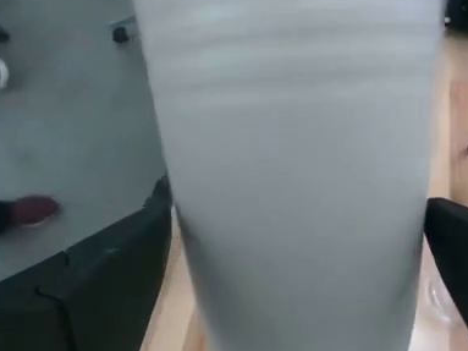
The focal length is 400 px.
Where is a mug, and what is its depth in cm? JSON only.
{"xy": [295, 143], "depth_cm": 8.3}
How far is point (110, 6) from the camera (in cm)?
173.4
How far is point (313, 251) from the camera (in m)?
0.090
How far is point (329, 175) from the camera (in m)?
0.085
